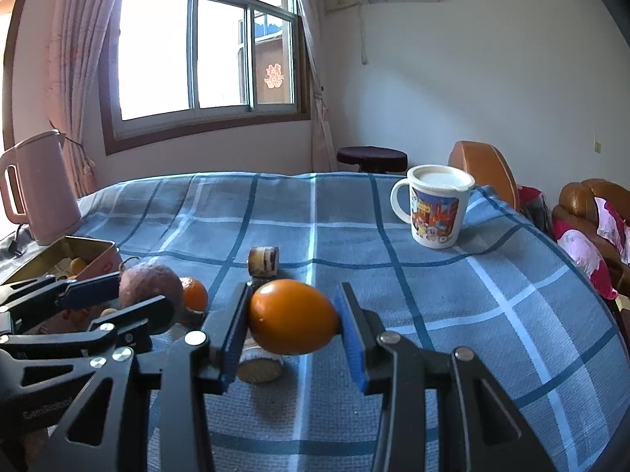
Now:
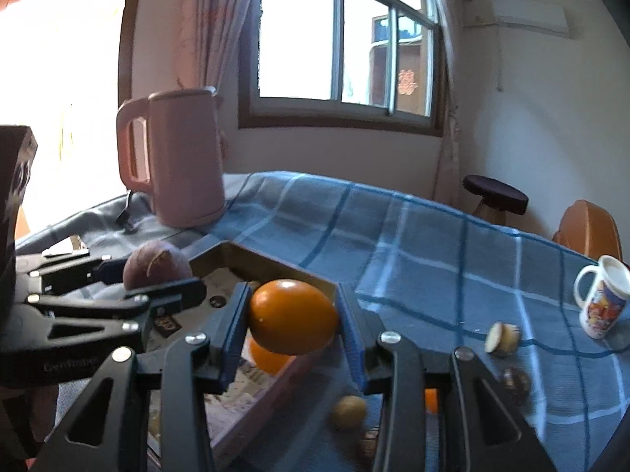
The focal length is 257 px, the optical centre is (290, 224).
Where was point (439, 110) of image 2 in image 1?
[304, 94]
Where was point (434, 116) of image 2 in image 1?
[299, 101]
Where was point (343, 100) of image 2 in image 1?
[202, 106]
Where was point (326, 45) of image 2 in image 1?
[180, 58]
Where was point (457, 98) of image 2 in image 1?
[322, 79]
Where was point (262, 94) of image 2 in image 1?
[124, 117]
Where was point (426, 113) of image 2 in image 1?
[291, 100]
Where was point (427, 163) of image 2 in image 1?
[298, 147]
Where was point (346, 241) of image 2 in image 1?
[153, 221]
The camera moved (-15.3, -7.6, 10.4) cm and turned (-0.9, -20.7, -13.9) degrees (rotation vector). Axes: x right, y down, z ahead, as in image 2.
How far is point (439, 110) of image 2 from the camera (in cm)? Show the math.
Same point in image 1: (304, 94)
Lens distortion: too large to triangulate
Depth by eye ≈ 184.5 cm
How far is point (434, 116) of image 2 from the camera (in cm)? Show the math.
Same point in image 1: (299, 101)
Lens distortion: too large to triangulate
Depth by eye ≈ 187.0 cm
